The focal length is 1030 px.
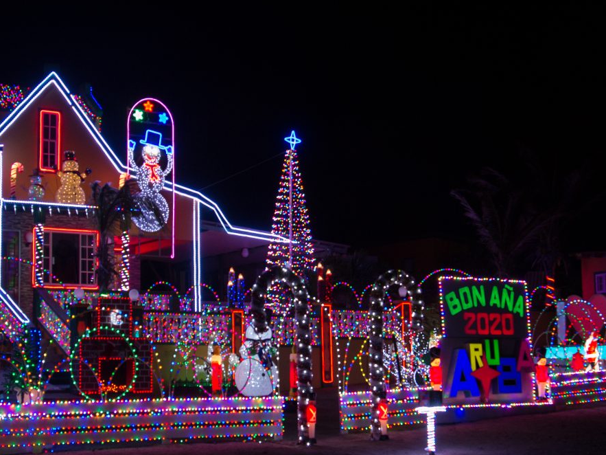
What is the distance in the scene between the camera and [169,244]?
2859cm

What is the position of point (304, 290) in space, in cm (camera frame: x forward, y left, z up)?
(1638, -2, -100)

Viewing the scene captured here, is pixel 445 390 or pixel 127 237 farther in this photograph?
pixel 127 237

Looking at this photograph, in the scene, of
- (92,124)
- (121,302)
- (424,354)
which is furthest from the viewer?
(92,124)

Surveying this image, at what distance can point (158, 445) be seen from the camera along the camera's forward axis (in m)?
15.2

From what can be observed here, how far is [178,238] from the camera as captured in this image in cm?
2909

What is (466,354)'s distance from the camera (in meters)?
17.1

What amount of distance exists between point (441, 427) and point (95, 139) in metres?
14.7

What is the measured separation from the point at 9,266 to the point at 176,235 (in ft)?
15.6

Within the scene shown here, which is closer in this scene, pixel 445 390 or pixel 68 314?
pixel 445 390

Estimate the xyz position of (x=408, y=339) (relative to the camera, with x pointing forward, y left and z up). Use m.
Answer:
(22.50, -2.31, -2.45)

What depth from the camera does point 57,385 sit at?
2103cm

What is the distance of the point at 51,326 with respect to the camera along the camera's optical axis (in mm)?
24805

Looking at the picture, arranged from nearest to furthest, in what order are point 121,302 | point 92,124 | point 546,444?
point 546,444 → point 121,302 → point 92,124

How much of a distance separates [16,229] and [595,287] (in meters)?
25.4

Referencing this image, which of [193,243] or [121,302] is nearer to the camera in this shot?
[121,302]

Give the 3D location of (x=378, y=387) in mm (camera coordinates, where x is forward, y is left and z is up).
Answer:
(15986, -1172, -2484)

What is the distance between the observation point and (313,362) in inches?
977

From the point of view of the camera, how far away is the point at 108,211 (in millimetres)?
26013

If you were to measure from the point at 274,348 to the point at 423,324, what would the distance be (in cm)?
514

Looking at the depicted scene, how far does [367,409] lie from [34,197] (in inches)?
512

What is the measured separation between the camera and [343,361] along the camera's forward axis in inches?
920

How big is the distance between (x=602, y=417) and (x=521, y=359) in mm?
2101
